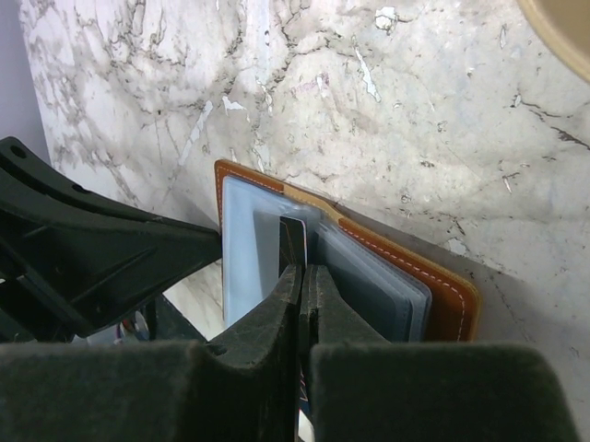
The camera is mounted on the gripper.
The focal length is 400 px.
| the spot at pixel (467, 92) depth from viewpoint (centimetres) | 10.6 |
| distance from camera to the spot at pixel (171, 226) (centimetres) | 22.2 |
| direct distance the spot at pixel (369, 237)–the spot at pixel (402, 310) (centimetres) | 2.9 |
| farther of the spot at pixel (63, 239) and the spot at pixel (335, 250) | spot at pixel (63, 239) |
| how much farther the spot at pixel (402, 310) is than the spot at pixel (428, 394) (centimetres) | 9.4 |
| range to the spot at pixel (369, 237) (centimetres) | 14.1 |
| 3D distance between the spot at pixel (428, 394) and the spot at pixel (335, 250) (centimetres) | 11.7 |
